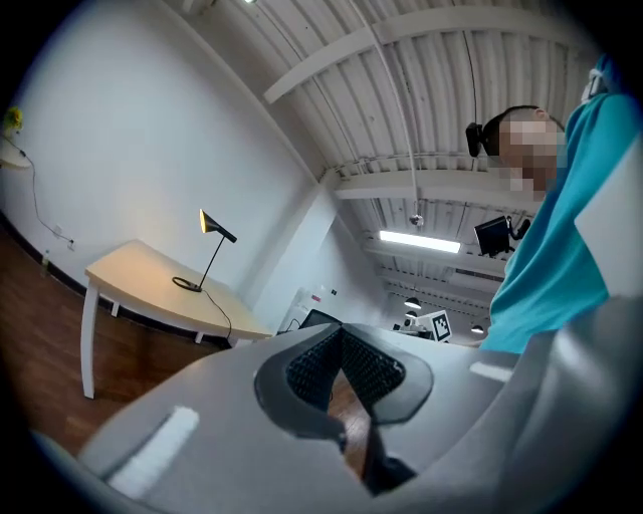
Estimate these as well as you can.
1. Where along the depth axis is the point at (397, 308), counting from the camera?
4.32 meters.
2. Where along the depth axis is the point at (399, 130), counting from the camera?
1.50 meters.
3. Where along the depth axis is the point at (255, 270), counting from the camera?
1.90 meters.
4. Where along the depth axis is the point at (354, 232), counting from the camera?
3.46 meters.
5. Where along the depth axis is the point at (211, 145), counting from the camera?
1.34 meters.
